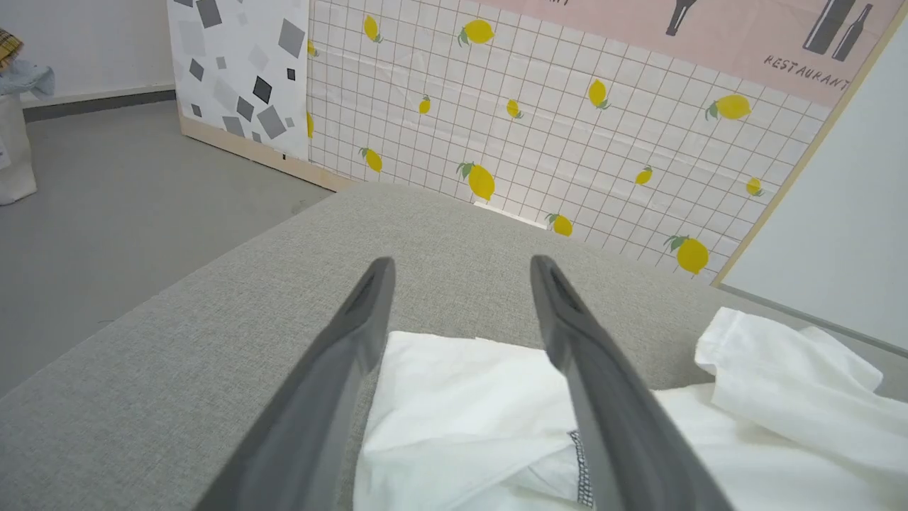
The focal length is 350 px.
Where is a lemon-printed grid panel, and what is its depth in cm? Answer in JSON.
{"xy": [540, 121], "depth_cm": 85.7}
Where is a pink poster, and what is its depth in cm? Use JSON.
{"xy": [709, 36], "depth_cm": 68.6}
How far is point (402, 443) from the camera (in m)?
0.183
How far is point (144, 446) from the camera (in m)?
0.168
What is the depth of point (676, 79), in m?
0.735
